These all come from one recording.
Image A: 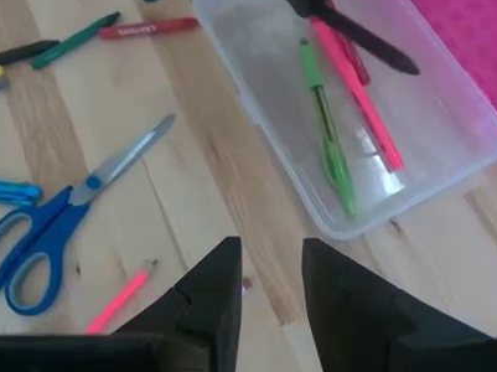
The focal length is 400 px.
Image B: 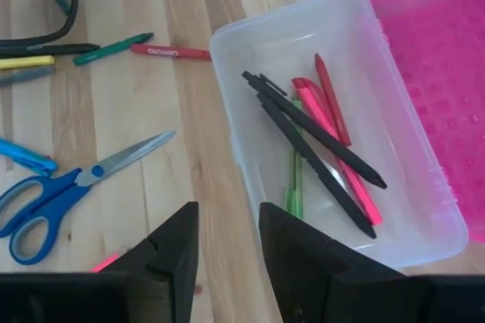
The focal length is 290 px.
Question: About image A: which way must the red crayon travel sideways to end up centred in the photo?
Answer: right

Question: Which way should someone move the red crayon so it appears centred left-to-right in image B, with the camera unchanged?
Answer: right

